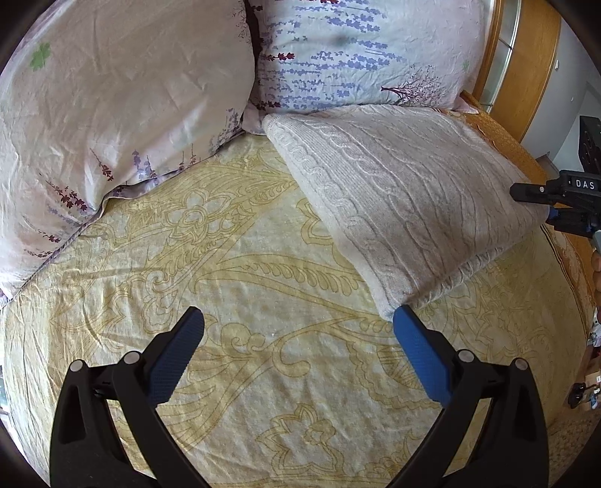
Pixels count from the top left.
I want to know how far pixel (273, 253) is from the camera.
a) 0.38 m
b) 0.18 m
b) 0.18 m

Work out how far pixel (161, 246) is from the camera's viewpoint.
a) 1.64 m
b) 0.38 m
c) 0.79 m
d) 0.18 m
d) 0.18 m

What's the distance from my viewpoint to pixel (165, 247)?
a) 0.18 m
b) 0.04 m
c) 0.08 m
a) 0.18 m

